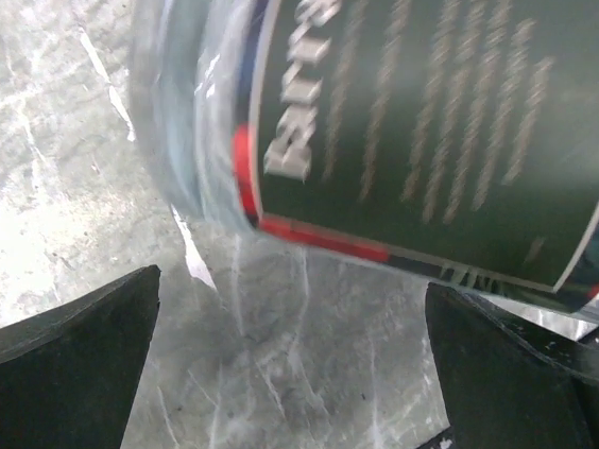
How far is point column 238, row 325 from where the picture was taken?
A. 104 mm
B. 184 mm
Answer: B.
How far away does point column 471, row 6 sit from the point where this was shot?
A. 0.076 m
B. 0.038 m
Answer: A.
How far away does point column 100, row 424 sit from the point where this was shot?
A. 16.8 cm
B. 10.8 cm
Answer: B.
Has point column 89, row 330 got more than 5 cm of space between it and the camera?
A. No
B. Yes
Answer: B.
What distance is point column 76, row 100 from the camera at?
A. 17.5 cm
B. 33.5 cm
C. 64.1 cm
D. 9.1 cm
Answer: A.
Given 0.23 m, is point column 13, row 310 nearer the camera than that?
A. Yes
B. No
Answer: A.
